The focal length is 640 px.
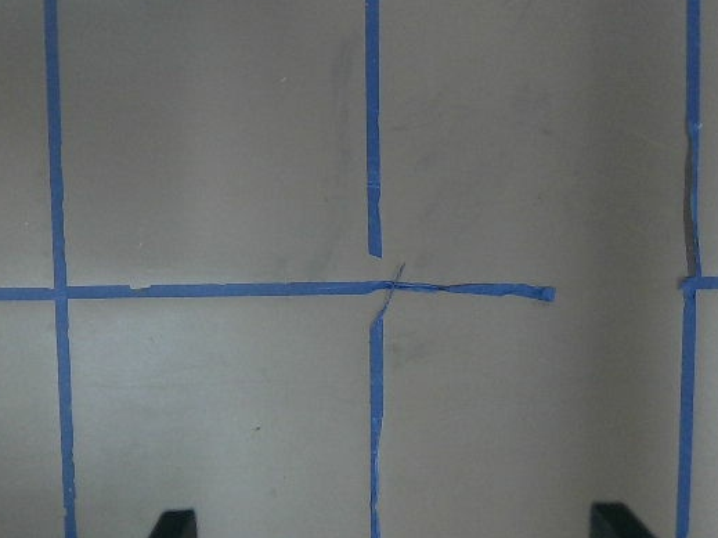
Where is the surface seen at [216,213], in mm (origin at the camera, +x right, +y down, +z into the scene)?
(-108, -42, 488)

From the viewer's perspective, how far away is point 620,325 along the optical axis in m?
0.493

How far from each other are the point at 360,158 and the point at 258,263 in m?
0.111

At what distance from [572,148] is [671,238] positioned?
101 mm

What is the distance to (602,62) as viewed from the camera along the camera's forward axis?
48.5 centimetres

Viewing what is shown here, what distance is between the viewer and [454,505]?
499mm

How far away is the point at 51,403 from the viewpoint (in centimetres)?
49.3

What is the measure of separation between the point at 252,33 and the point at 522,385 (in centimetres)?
33.5

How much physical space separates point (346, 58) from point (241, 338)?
0.739 ft

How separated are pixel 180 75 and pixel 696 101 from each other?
38.4cm

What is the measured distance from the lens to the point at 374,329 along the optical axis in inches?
19.39

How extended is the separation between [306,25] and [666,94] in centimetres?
27.1

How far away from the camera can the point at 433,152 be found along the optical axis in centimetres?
48.7

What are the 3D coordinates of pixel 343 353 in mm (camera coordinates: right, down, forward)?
(-12, 65, 493)

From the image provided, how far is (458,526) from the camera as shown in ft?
1.638

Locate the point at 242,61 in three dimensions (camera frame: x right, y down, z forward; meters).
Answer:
(-0.087, -0.155, 0.483)

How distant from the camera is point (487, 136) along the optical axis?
0.487 m

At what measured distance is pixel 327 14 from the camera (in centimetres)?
48.2
